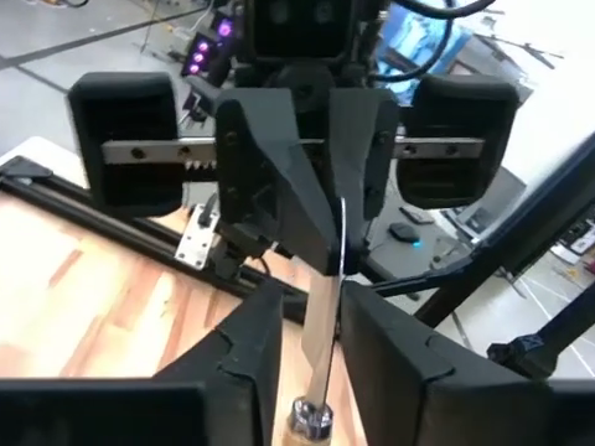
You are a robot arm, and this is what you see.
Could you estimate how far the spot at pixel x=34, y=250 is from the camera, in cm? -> 53.9
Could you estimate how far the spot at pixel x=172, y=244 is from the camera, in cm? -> 69.2
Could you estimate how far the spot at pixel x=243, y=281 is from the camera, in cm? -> 70.9
